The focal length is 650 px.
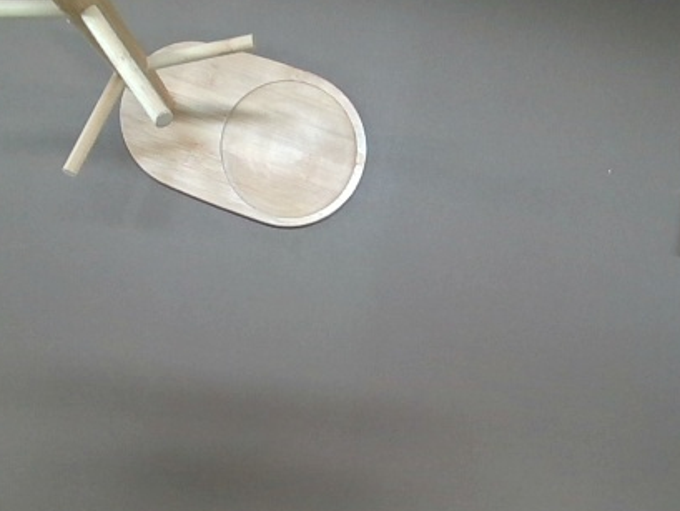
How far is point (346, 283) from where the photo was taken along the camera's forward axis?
585mm

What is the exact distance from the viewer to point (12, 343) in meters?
0.555

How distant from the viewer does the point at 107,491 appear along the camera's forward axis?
1.849ft

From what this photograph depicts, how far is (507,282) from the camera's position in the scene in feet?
1.970

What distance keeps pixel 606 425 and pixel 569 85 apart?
0.315 meters

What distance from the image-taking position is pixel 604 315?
610 mm

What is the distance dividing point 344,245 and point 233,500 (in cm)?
25.6

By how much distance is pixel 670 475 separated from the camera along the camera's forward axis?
2.024 feet

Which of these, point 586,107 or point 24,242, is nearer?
point 24,242

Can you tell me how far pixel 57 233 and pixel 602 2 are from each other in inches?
20.85

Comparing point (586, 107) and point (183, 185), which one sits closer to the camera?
point (183, 185)

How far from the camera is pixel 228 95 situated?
1.858 ft

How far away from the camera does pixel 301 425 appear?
0.582 m

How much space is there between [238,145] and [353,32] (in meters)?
0.143

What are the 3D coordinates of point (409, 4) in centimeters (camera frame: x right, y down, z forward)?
(6.0, -22.1, 59.1)

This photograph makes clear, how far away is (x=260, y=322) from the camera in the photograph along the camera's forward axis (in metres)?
0.578

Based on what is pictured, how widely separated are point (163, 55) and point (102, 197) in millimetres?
164

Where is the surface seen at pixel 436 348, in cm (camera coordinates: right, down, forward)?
(8.8, 8.6, 59.4)

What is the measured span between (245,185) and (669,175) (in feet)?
1.274

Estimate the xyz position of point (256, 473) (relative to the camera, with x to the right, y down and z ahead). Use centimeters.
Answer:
(-7.7, 20.1, 57.7)

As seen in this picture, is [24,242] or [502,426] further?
[502,426]
